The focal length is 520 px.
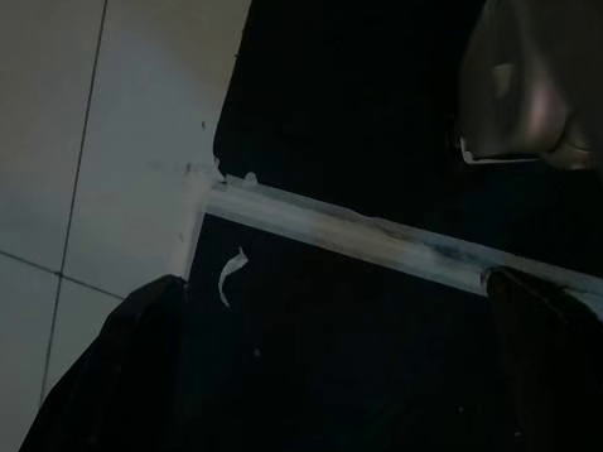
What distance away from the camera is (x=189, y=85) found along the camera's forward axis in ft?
2.102

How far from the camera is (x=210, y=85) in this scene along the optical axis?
2.085ft

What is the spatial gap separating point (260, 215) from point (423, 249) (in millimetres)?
210

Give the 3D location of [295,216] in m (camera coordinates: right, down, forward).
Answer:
(-0.008, -0.013, 0.660)

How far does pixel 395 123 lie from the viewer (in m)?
0.606

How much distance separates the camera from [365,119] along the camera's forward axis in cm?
61.0

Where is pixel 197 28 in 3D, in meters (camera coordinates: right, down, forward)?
(-0.128, -0.244, 0.622)

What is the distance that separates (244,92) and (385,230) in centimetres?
24.4

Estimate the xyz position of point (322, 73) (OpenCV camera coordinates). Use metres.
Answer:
(0.024, -0.180, 0.602)

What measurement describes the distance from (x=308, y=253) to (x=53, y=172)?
0.382 meters

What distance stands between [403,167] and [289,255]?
185 millimetres

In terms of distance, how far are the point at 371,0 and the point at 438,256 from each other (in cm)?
31.5

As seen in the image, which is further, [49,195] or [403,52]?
[49,195]

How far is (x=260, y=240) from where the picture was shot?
0.678 metres

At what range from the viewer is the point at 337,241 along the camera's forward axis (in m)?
0.660

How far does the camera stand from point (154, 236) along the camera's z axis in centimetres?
70.9

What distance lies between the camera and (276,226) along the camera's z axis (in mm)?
668

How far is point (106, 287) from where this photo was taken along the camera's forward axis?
29.55 inches

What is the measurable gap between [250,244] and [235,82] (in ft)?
0.685
